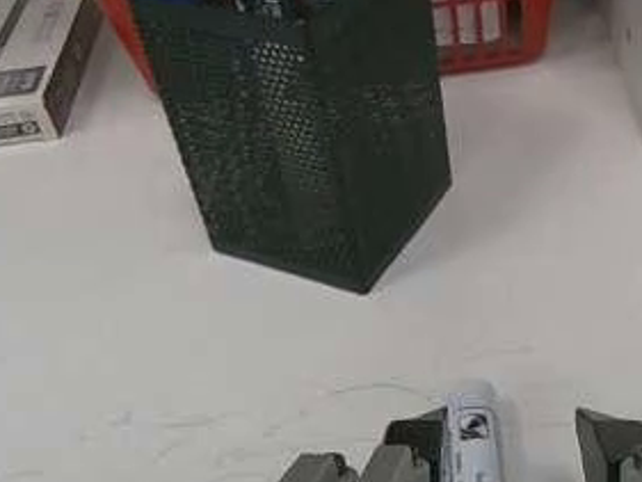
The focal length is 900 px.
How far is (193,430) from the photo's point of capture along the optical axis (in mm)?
286

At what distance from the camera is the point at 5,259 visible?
14.53 inches

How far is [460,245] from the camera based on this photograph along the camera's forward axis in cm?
32.5

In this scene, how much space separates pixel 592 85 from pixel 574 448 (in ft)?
0.638

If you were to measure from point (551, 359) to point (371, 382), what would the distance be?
5.8 centimetres

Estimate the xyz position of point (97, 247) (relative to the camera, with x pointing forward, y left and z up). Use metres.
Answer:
(0.365, 0.085, -0.003)

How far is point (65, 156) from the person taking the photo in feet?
1.374

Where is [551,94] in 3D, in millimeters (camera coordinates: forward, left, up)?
(388, -103, 65)

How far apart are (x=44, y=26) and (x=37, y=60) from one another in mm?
35

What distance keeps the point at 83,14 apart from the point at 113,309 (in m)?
0.214

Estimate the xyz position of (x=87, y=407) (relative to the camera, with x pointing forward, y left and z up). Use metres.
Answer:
(0.301, 0.073, -0.053)

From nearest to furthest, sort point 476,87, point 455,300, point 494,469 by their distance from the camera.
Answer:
point 494,469 → point 455,300 → point 476,87

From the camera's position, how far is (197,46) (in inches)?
10.96

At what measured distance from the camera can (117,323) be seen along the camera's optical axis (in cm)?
32.9

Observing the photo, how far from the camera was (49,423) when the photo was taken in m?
0.300

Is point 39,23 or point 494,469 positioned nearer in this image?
point 494,469

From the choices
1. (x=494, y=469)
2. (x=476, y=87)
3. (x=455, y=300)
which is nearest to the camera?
(x=494, y=469)

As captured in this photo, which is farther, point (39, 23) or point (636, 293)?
point (39, 23)

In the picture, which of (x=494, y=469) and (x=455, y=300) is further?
(x=455, y=300)

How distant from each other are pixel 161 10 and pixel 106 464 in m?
0.137

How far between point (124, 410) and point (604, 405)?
0.495ft

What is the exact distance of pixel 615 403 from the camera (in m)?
0.259

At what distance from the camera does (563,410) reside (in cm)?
26.2
